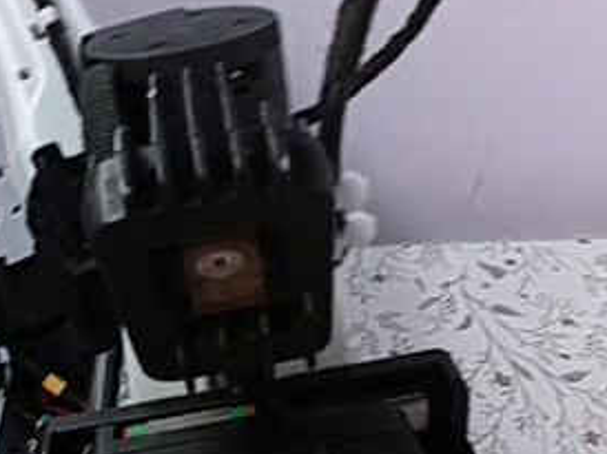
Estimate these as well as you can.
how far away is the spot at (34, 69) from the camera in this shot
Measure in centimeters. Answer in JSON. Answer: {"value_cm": 29.8}
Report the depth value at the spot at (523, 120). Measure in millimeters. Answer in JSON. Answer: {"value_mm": 763}
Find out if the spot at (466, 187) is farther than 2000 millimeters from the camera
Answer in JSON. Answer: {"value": false}
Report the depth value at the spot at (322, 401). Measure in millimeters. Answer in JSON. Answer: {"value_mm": 166}
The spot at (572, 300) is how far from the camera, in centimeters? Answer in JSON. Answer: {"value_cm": 68.8}
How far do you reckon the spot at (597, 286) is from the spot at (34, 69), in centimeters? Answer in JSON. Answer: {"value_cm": 58.6}
